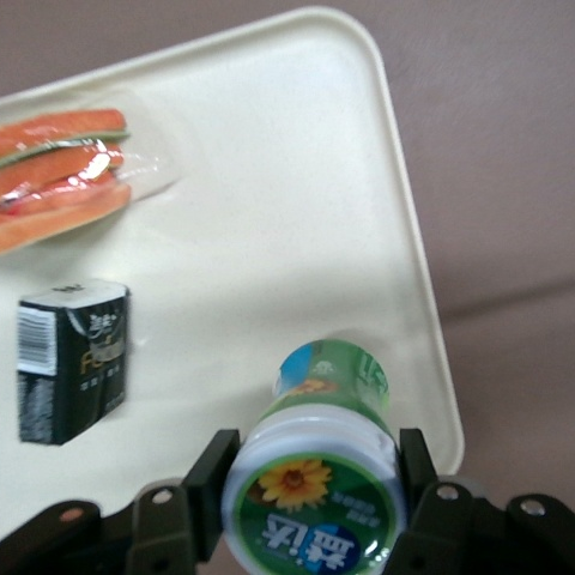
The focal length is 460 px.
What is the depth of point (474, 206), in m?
0.245
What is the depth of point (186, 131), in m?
0.246
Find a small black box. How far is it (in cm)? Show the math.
Pixel: (71, 359)
Edges: (73, 284), (73, 437)
Size in pixels = 437 - 284 = 153 px
Actual size ≈ 8.0 cm
Depth = focal length · actual size / size in pixels = 460 · 8.0 / 153 = 24.1 cm
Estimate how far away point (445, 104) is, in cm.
23.7
